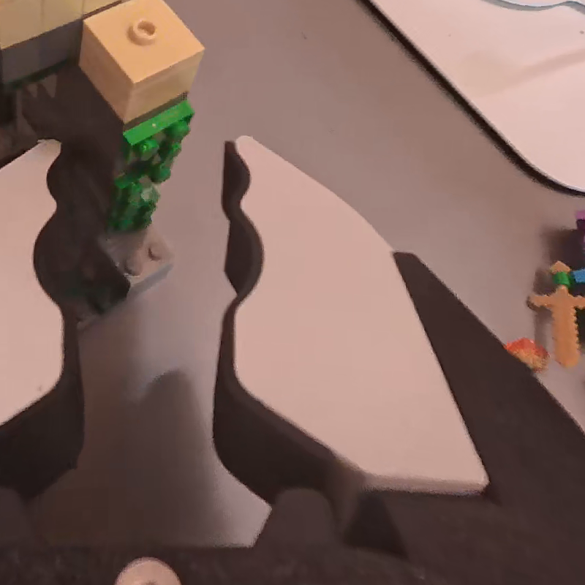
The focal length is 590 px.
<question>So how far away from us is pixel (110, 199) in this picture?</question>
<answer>5.1in.</answer>
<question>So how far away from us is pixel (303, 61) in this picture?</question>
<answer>8.7in.</answer>
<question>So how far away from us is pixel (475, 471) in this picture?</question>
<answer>2.9in.</answer>
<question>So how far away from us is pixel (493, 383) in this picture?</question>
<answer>3.3in.</answer>
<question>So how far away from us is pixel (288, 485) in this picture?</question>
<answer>3.0in.</answer>
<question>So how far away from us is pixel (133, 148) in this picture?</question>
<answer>4.2in.</answer>
